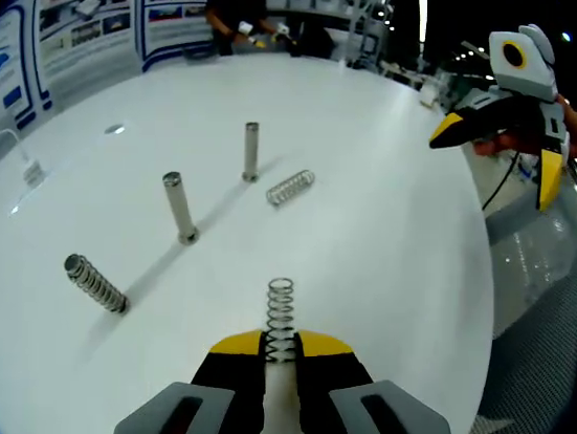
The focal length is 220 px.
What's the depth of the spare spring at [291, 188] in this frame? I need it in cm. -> 20.0
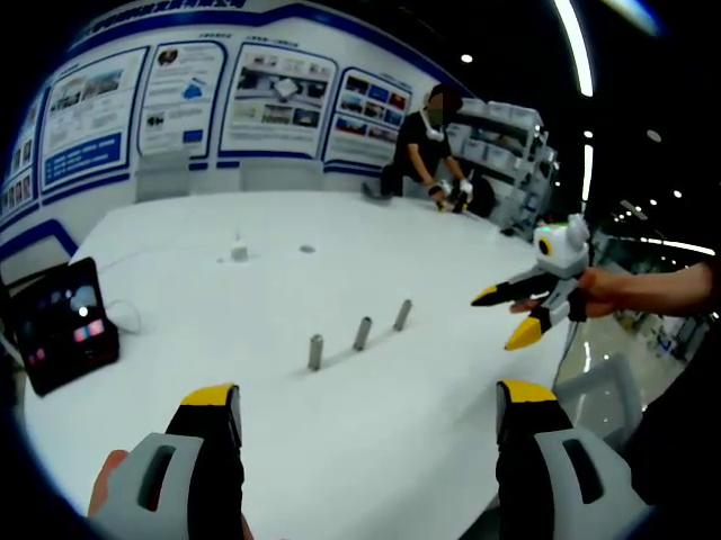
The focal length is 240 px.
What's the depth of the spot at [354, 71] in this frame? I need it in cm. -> 170.2
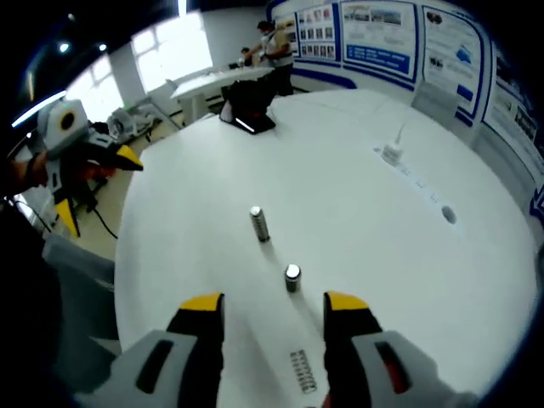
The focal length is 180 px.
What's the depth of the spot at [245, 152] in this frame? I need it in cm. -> 37.0
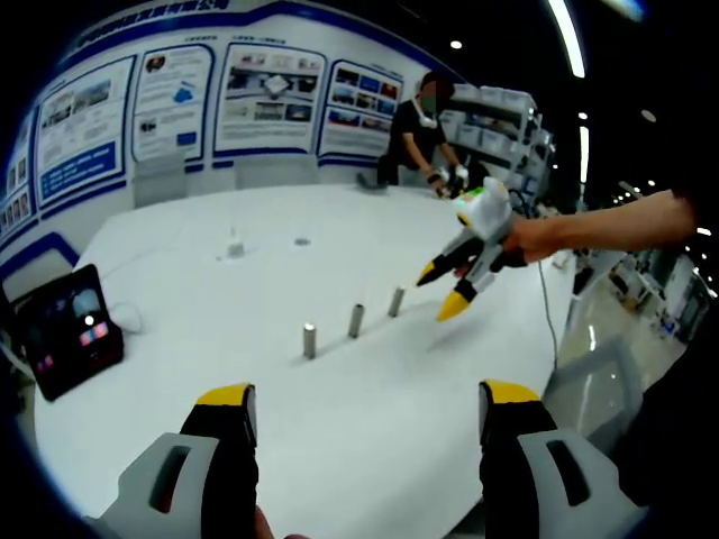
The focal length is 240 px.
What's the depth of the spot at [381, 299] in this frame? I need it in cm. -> 43.6
